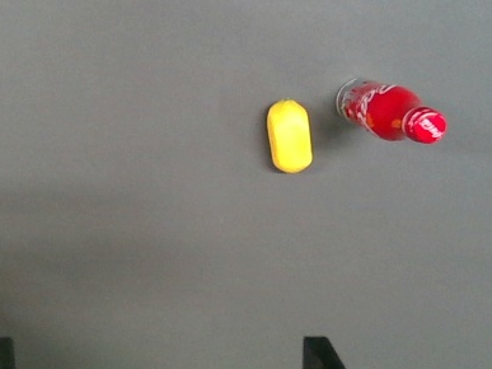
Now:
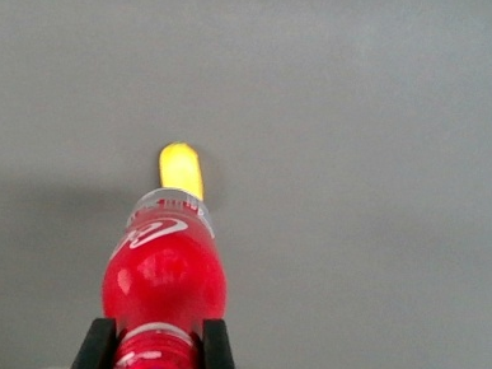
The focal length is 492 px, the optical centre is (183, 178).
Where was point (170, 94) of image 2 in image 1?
[275, 50]
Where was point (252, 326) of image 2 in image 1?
[357, 288]
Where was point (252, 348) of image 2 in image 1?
[356, 311]
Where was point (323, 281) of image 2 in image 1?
[430, 239]
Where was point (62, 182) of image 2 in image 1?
[163, 147]
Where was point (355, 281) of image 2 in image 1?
[463, 237]
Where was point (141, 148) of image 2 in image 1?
[245, 109]
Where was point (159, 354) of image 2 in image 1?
moved
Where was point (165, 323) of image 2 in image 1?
moved
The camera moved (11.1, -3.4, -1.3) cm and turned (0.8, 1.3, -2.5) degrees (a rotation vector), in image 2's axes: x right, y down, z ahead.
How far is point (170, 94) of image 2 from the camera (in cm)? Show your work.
Same point in image 1: (275, 50)
Lens distortion: small
Without the rotation = (275, 50) rotated by (-0.8, -1.3, 2.5) degrees = (268, 62)
Disparity in x = 268 - 170 = 98 px
Pixels from centre = 268 - 183 = 85 px
Depth = (focal length * move right - pixels from centre * move ahead) / disparity = (492 * 11.1 - 85 * (-1.3)) / 98 = (5461.2 - (-110.5)) / 98 = 5571.7 / 98 = 56.9 cm
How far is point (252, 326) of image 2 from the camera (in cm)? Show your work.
Same point in image 1: (357, 288)
Lens distortion: small
Without the rotation = (357, 288) rotated by (-0.8, -1.3, 2.5) degrees = (340, 302)
Disparity in x = 340 - 252 = 88 px
Pixels from centre = 340 - 183 = 157 px
Depth = (focal length * move right - pixels from centre * move ahead) / disparity = (492 * 11.1 - 157 * (-1.3)) / 88 = (5461.2 - (-204.1)) / 88 = 5665.3 / 88 = 64.4 cm
